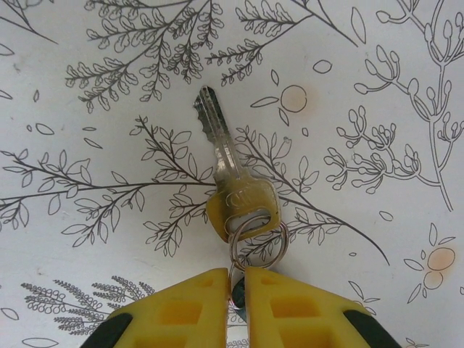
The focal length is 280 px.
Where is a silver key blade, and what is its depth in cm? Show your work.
Pixel: (206, 104)
Edge pixels: (203, 86), (229, 175)
Size in pixels = sqrt((229 - 203)^2 + (175 - 86)^2) = 93 px
Actual size ≈ 3.0 cm
Depth = focal length * actual size / size in pixels = 280 * 3.0 / 93 = 9.0 cm
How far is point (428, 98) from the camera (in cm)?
10.0
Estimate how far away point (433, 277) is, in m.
0.119
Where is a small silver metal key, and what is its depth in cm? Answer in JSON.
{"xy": [242, 195], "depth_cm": 9.6}
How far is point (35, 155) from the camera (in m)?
0.085
